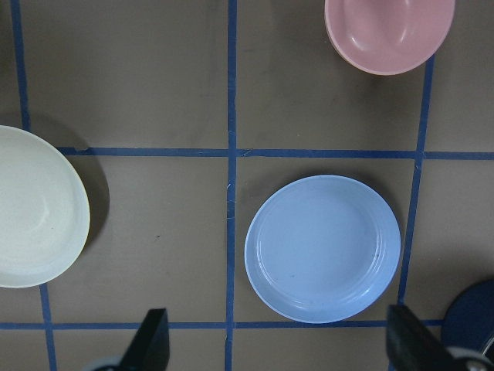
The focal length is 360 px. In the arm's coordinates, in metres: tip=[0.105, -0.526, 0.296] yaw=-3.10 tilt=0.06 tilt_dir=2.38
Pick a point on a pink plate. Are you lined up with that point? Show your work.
Pink plate: at (383, 36)
Going straight down, the gripper lands at: (248, 194)
Error right in the image ≈ 0.159 m
Error up in the image ≈ 0.185 m
Image right, in the arm's axes = (cos(yaw), sin(yaw)) = (cos(-3.10), sin(-3.10)) = (-0.999, -0.042)
Image up, in the arm's axes = (-sin(yaw), cos(yaw)) = (0.042, -0.999)
Move = error right × image right + error up × image up = 0.159 × (-0.999, -0.042) + 0.185 × (0.042, -0.999) = (-0.151, -0.191) m
New position = tip + move = (0.105, -0.526) + (-0.151, -0.191) = (-0.046, -0.717) m
Distance to move = √((-0.151)² + (-0.191)²) = 0.243 m
Lined up (within 0.02 m)? 0.243 ≥ 0.02, so no
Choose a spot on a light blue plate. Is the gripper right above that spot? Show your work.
Light blue plate: at (323, 243)
Going straight down, the gripper lands at: (248, 194)
Error right in the image ≈ 0.097 m
Error up in the image ≈ -0.070 m
Image right, in the arm's axes = (cos(yaw), sin(yaw)) = (cos(-3.10), sin(-3.10)) = (-0.999, -0.042)
Image up, in the arm's axes = (-sin(yaw), cos(yaw)) = (0.042, -0.999)
Move = error right × image right + error up × image up = 0.097 × (-0.999, -0.042) + (-0.070) × (0.042, -0.999) = (-0.100, 0.066) m
New position = tip + move = (0.105, -0.526) + (-0.100, 0.066) = (0.005, -0.460) m
Distance to move = √((-0.100)² + 0.066²) = 0.120 m
Lined up (within 0.02 m)? 0.120 ≥ 0.02, so no
